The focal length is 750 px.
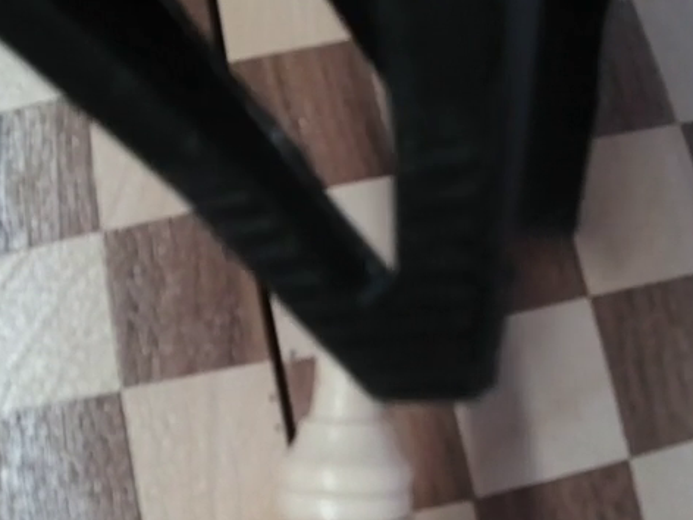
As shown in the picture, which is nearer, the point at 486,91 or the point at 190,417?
the point at 486,91

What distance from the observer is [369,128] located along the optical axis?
0.144 metres

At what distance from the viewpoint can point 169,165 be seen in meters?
0.076

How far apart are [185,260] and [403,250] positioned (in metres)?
0.075

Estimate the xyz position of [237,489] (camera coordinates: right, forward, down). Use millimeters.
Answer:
(-19, 128, 40)

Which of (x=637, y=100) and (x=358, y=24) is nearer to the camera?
(x=358, y=24)

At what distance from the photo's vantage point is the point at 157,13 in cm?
7.8

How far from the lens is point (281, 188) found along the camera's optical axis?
7.8cm

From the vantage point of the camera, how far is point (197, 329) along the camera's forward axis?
0.135m

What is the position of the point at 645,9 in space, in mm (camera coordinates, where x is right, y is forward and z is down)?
(65, 152, -54)

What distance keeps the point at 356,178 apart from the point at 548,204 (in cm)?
4.0

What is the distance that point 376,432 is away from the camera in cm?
9.5

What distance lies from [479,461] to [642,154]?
0.069 m

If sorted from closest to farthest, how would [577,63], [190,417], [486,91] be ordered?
1. [486,91]
2. [577,63]
3. [190,417]

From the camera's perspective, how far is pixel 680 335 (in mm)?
135

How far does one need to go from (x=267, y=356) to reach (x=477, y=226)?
7.4cm

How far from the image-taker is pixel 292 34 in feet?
0.490

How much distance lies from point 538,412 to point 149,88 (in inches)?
3.62

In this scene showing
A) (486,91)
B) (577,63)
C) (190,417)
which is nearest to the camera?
(486,91)

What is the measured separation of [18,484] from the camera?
0.420 feet

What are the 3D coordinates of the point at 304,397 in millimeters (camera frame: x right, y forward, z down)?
(-7, 132, 24)

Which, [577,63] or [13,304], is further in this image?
[13,304]

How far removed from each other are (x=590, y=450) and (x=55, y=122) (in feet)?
0.399
